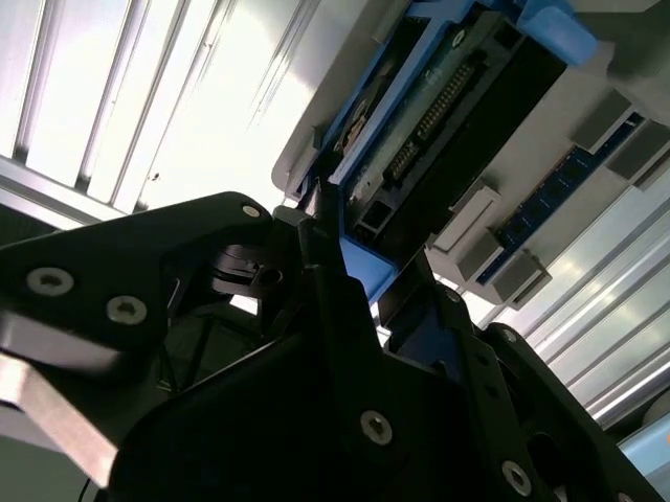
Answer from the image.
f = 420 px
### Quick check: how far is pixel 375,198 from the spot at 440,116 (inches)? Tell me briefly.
Around 1 inch.

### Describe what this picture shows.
A black robotic gripper with metal screws reaches toward a blue-framed piece of electronic hardware in a light grey holder, over a shiny ridged metal surface.

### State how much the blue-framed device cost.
The photo doesn't show what the blue-framed device cost, so I can't tell.

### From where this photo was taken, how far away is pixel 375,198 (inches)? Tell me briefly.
5 inches or so.

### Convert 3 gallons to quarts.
12 quarts

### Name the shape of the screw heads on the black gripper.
Round

